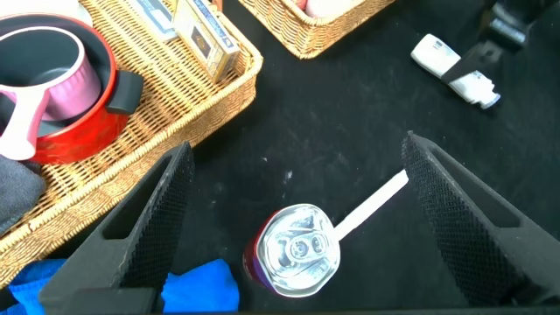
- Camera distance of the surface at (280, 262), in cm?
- 16.7cm.
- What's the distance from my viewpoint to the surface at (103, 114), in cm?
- 26.8cm.
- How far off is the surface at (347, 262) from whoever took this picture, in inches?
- 12.6in.
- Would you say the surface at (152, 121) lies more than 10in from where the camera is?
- Yes.
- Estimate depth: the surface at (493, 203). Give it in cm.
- 8.3cm.
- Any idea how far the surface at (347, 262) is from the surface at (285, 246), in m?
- 0.179m.
